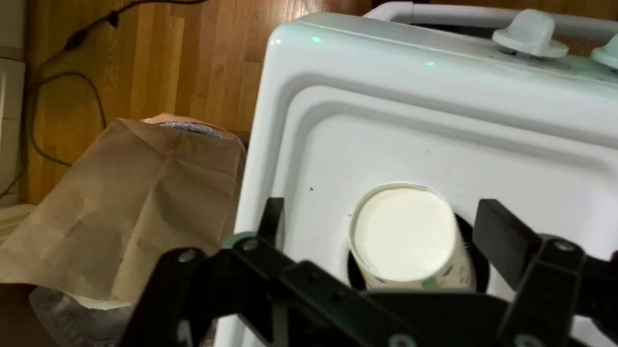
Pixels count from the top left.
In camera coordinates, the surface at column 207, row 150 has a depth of 623 mm.
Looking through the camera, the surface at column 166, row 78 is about 1243 mm away.
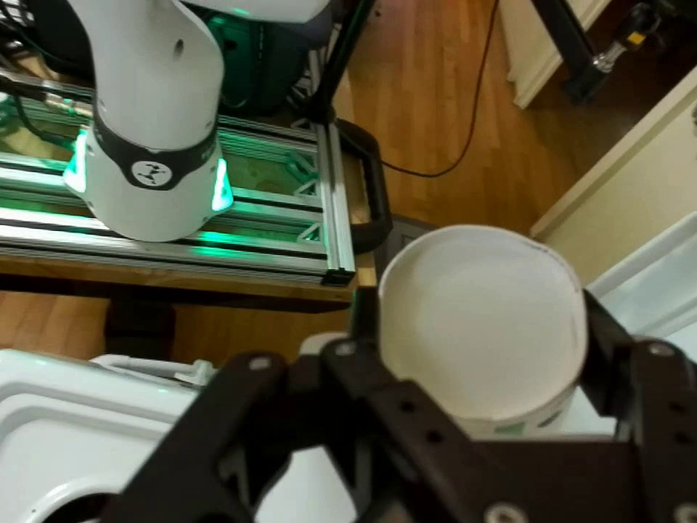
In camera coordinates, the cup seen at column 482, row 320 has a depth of 150 mm.
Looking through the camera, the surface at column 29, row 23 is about 659 mm away.
